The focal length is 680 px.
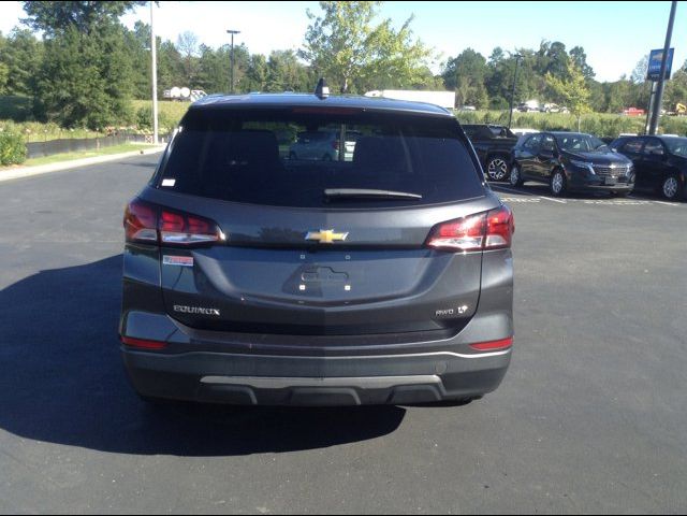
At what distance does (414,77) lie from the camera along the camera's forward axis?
4044 cm

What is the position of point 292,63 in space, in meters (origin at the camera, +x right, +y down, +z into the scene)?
(-5.88, -22.35, 78.44)

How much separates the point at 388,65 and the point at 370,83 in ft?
6.86

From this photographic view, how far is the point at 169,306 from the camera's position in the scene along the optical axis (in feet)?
10.6

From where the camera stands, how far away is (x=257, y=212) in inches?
125

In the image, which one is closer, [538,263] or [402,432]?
[402,432]

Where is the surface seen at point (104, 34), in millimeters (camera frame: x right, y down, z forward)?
(-24696, -23031, 70312)

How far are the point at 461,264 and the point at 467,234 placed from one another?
15cm

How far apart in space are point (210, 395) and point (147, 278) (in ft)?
2.07

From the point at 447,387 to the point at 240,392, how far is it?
39.0 inches

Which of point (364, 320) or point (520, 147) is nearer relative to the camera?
point (364, 320)

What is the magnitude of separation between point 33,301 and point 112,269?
1.46m

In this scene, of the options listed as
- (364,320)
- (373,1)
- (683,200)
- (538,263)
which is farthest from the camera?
(373,1)

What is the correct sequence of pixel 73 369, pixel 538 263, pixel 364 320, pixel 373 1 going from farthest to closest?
pixel 373 1 → pixel 538 263 → pixel 73 369 → pixel 364 320

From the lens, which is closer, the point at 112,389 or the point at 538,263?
the point at 112,389

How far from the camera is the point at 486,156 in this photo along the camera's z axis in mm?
21594

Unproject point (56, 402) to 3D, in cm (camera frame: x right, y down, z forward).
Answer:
(-178, 90, 423)

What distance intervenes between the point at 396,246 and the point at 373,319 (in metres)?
0.36

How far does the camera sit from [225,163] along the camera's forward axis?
3.41m

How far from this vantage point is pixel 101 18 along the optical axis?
240 feet

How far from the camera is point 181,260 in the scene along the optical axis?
10.5 feet

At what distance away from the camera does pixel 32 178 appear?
19453mm

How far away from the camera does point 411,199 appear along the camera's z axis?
10.7 ft
